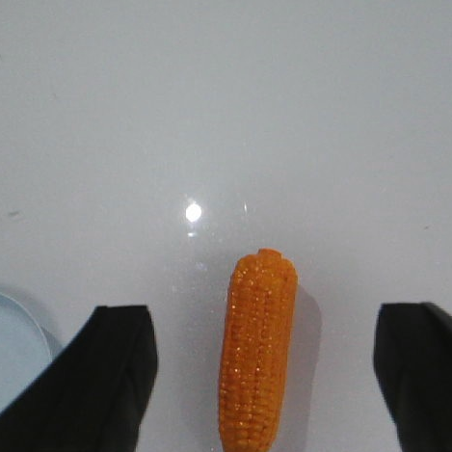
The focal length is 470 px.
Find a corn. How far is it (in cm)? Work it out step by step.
Position in the image: (263, 280)
Edges: (223, 348), (286, 356)
Size in the image = √((286 − 223)² + (356 − 348)²) = 64 px
Real size ≈ 4.1 cm
Depth = focal length × real size / size in the image = 470 × 4.1 / 64 = 30.1 cm
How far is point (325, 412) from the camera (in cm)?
31.5
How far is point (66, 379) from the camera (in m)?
0.09
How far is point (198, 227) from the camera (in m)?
0.39
